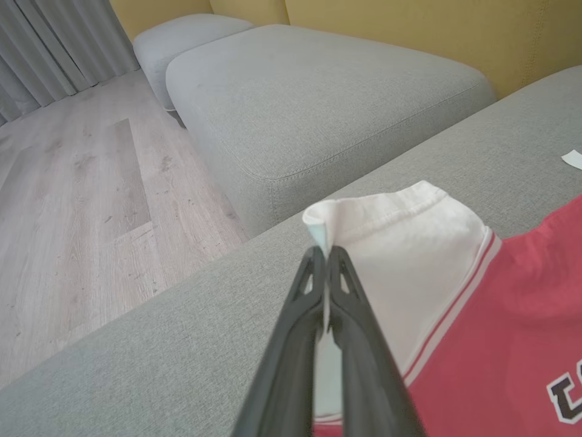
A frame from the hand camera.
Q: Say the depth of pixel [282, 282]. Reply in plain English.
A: It's 27.3 cm away.
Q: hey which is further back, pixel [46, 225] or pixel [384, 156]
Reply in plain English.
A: Pixel [46, 225], it's more distant.
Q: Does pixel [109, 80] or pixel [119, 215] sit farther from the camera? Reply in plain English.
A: Pixel [109, 80] is the more distant one.
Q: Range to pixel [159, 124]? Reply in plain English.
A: That's 173.6 cm.
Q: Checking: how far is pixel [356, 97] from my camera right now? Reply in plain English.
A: 55.6 cm, roughly.
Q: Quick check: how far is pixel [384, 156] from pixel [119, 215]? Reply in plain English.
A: Somewhere around 102.9 cm.
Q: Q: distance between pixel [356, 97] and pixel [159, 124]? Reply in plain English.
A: Somewhere around 147.9 cm.
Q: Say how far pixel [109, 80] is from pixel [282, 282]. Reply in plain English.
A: roughly 336.4 cm
